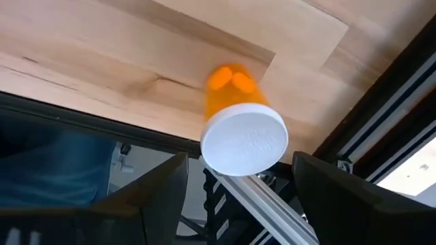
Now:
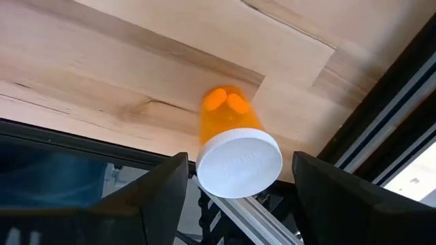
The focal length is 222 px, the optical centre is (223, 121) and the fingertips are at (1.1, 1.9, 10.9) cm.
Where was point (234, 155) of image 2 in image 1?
[239, 131]
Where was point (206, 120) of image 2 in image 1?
[212, 98]
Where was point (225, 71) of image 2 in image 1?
[234, 47]
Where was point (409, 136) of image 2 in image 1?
[422, 120]
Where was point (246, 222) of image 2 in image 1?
[253, 203]
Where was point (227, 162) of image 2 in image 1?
[232, 138]
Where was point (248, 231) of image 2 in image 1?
[254, 212]
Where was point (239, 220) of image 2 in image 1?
[245, 200]
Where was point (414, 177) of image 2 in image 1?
[424, 164]
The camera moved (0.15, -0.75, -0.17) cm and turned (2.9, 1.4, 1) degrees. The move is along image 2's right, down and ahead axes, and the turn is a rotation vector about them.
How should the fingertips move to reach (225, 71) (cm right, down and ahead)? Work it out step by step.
Match in image 1: (234, 47)
Lens distortion: small
Corrected for the turn = (234, 47) rotated by (-2.9, -1.4, -1) degrees = (227, 59)
Disparity in y = 59 - 71 = -12 px
Pixels from centre = 59 - 121 = -62 px
Depth = (focal length · move down - pixels from centre · move ahead) / disparity = (222 · (-0.75) - (-62) · (-0.17)) / (-12) = (-166.5 - 10.54) / (-12) = -177.04 / (-12) = 14.8 cm
Right of the camera = (x - centre x) · depth / focal length = (225 - 223) · 14.8 / 222 = 0.1 cm
Down from the camera = (y - centre y) · depth / focal length = (71 - 121) · 14.8 / 222 = -3.3 cm
From the fingertips = (right, down, depth) - fingertips = (0.1, -3.3, 14.8) - (1.1, 1.9, 10.9) = (-1.0, -5.2, 3.9) cm
Would closing now pinch that exact spot? no
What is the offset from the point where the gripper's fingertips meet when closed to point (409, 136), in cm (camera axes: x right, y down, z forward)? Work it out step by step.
Match in image 1: (422, 120)
Lens distortion: small
Corrected for the turn = (422, 120) rotated by (-2.9, -1.4, -1) degrees = (413, 128)
Disparity in y = 128 - 136 = -8 px, too small to triangulate
Depth by eye ≈ 19.6 cm
Right of the camera ≈ 16.7 cm
Down from the camera ≈ 1.3 cm
From the fingertips = (right, down, depth) - fingertips = (16.7, 1.3, 19.6) - (1.1, 1.9, 10.9) = (15.6, -0.6, 8.7) cm
Would closing now pinch that exact spot? no
